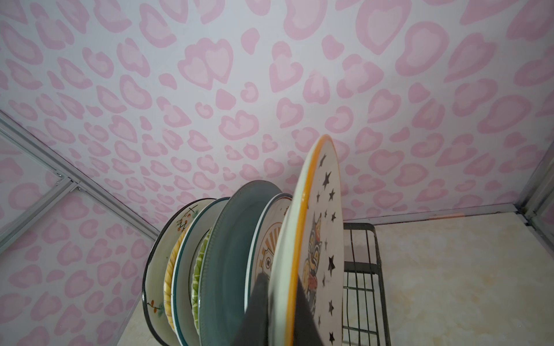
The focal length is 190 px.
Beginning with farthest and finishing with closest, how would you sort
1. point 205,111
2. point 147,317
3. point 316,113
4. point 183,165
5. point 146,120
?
point 183,165 → point 146,120 → point 205,111 → point 316,113 → point 147,317

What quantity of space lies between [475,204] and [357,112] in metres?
0.41

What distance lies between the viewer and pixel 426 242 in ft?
1.56

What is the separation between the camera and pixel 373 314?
1.389 ft

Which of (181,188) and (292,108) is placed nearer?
(292,108)

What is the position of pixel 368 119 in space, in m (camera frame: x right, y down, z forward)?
(0.190, -0.104, 0.396)

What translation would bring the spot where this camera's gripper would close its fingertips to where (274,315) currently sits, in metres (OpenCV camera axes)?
(0.001, -0.004, -0.027)

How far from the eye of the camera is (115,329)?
0.68 metres

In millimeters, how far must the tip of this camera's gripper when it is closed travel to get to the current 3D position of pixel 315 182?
66

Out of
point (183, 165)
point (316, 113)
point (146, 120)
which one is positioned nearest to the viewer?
point (316, 113)

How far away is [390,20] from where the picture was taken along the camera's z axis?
0.29 meters

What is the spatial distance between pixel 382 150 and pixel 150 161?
623mm

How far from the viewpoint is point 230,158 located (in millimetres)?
519

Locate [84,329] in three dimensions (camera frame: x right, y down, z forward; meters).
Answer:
(-0.600, 0.458, 0.607)

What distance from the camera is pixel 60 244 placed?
1.928ft

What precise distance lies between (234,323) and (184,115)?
1.354ft

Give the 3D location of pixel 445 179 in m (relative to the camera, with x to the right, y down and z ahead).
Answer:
(0.405, 0.012, 0.460)

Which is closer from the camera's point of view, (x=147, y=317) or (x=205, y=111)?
(x=147, y=317)

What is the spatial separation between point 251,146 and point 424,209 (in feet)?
1.64

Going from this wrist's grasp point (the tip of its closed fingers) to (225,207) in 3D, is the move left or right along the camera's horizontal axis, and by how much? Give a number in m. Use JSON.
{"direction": "left", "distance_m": 0.050}

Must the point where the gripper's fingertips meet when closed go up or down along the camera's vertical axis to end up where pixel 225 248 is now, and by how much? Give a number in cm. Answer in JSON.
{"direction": "down", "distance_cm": 2.0}

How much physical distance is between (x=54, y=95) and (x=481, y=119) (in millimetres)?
926

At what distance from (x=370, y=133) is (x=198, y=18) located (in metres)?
0.38

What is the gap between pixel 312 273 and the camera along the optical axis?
136mm

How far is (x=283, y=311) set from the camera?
0.07 metres

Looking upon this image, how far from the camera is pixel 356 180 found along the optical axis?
19.94 inches

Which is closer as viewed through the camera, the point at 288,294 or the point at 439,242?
the point at 288,294
